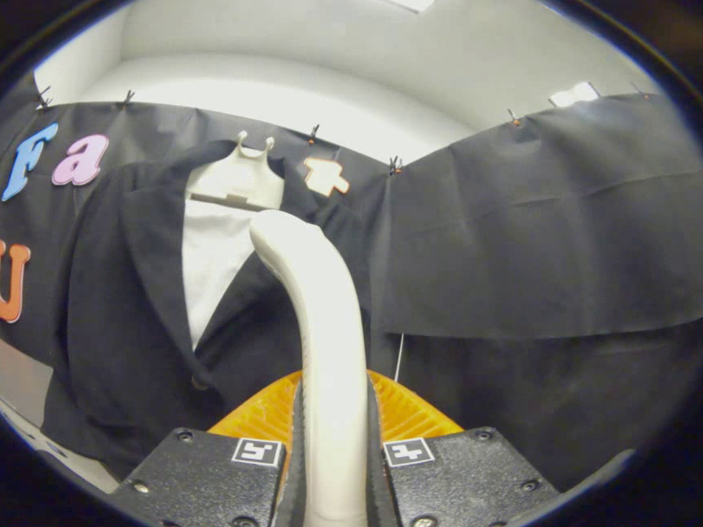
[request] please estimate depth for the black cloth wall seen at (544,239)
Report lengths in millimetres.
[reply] 478mm
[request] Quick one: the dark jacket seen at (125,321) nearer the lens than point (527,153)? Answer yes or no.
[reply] Yes
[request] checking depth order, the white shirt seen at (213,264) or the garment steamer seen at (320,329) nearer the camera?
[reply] The garment steamer
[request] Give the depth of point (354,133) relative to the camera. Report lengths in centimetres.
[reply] 112.4cm
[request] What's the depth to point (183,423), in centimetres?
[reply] 17.8cm
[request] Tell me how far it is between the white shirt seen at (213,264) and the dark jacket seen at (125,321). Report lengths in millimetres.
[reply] 128mm
